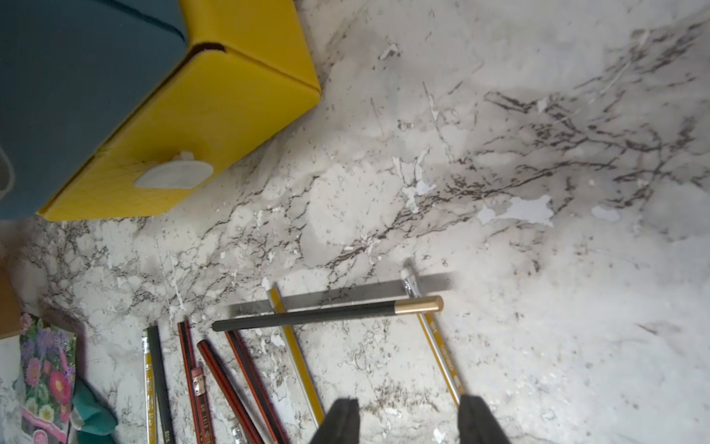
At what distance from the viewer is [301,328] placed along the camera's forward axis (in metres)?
0.222

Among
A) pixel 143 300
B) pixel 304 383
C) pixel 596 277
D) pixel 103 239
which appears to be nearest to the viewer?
pixel 596 277

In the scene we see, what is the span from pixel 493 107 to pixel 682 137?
7.2 centimetres

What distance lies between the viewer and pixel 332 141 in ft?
0.652

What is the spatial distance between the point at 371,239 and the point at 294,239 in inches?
2.26

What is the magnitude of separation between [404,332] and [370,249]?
0.047m

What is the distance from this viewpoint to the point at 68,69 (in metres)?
0.128

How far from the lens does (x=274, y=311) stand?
8.95 inches

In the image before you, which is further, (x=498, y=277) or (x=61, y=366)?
(x=61, y=366)

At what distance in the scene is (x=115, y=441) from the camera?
38.1 cm

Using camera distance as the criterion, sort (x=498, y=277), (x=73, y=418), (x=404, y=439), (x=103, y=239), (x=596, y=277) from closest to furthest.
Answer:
(x=596, y=277) < (x=498, y=277) < (x=404, y=439) < (x=103, y=239) < (x=73, y=418)

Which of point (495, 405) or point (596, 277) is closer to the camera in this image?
point (596, 277)

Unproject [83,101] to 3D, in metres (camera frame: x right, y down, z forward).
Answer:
(-0.102, -0.043, 0.143)

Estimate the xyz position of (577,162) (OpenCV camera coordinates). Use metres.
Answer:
(0.093, -0.023, 0.128)

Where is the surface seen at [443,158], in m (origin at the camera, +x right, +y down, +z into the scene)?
(0.045, -0.029, 0.161)

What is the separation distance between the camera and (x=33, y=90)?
5.22 inches

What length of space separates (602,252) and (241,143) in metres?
0.200

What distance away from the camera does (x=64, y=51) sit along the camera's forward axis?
0.122m

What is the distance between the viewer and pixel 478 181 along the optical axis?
15.2cm

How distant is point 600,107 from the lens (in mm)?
123

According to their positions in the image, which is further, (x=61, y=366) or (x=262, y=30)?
(x=61, y=366)

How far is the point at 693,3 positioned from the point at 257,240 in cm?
24.6

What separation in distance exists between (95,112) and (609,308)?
8.81 inches
